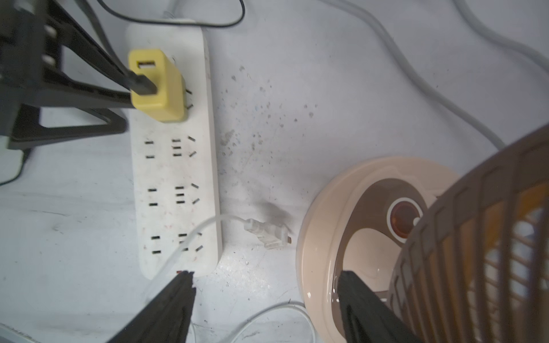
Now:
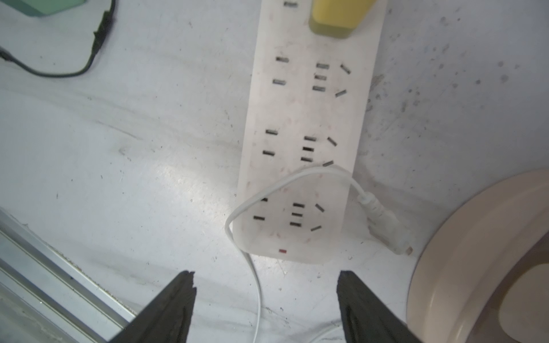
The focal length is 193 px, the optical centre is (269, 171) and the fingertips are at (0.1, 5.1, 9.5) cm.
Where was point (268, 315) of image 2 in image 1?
[197, 330]
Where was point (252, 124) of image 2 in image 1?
[138, 187]
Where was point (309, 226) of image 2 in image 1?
[194, 248]
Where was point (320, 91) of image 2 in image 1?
[178, 156]
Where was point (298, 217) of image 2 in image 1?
[184, 244]
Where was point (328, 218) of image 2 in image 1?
[206, 238]
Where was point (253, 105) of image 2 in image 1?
[136, 175]
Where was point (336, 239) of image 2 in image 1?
[216, 252]
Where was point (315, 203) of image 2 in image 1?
[194, 231]
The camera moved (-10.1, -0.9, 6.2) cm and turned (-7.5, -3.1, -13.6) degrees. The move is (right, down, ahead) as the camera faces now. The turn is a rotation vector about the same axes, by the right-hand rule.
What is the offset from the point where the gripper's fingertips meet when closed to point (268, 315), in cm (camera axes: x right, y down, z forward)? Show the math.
Same point in image 1: (197, 330)
Lens distortion: small
Corrected for the turn = (197, 330) rotated by (7.5, 3.1, 13.6) degrees = (185, 272)
Parallax in x = 185 − 268 = -83 px
Pixels from centre = 185 − 269 = -84 px
Depth = (focal length × move right − pixels from centre × move ahead) / parallax = (193 × (-10.1) − (-84) × 6.2) / (-83) = (-1949.3 − (-520.8)) / (-83) = -1428.5 / (-83) = 17.2 cm
Right of the camera ≈ 0.0 cm
Down from the camera ≈ 12.1 cm
Offset = (right, down, depth) − fingertips = (0.0, 12.1, 17.2) − (0.1, 5.1, 9.5) = (-0.1, 7.0, 7.7) cm
Would the fingertips close on that exact spot? no
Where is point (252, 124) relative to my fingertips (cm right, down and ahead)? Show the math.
Same point in image 1: (138, 187)
Lens distortion: small
Corrected for the turn = (138, 187) rotated by (7.5, 3.1, 13.6) degrees = (155, 133)
Parallax in x = 155 − 252 = -97 px
Pixels from centre = 155 − 269 = -114 px
Depth = (focal length × move right − pixels from centre × move ahead) / parallax = (193 × (-10.1) − (-114) × 6.2) / (-97) = (-1949.3 − (-706.8)) / (-97) = -1242.5 / (-97) = 12.8 cm
Right of the camera ≈ -1.1 cm
Down from the camera ≈ -2.9 cm
Offset = (right, down, depth) − fingertips = (-1.1, -2.9, 12.8) − (0.1, 5.1, 9.5) = (-1.2, -8.0, 3.3) cm
Would the fingertips close on that exact spot? no
